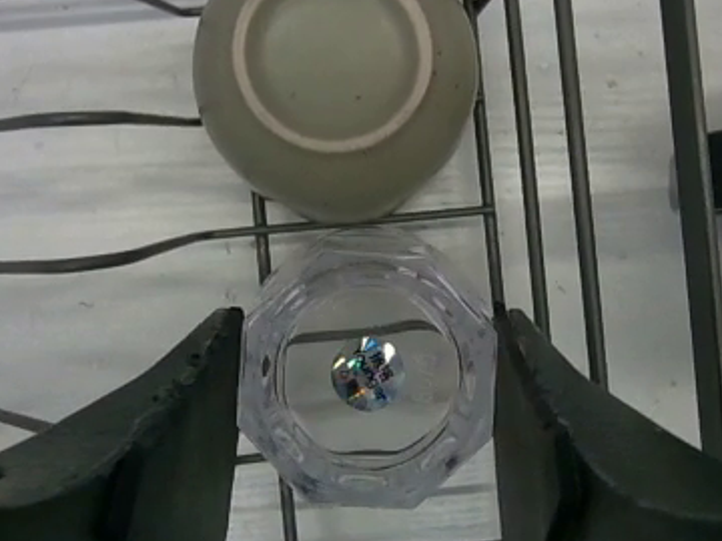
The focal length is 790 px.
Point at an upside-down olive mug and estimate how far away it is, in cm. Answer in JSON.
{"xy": [339, 63], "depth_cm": 15.4}
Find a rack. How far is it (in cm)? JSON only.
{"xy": [684, 115], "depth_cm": 12.3}
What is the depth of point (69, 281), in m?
0.23
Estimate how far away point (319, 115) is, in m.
0.15
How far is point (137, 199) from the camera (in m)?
0.23
